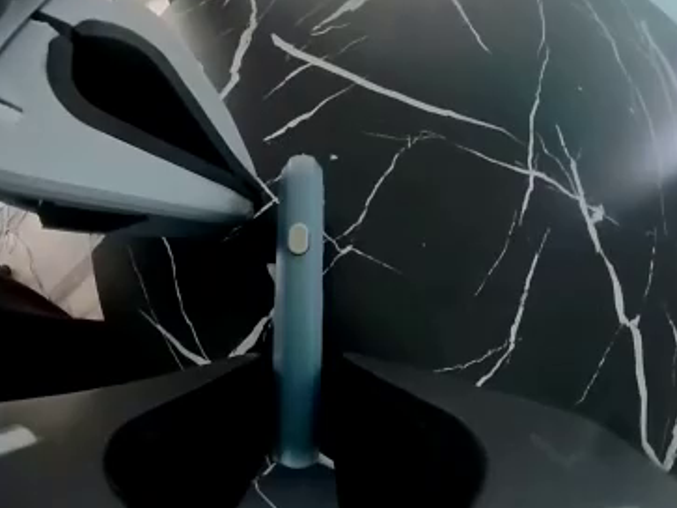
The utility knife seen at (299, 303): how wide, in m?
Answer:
0.018 meters
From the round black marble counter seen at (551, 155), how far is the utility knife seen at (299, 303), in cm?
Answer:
16.6 centimeters
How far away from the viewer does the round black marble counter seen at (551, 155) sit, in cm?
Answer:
13.4 centimeters
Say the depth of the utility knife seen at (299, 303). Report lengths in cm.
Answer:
9.7 centimeters
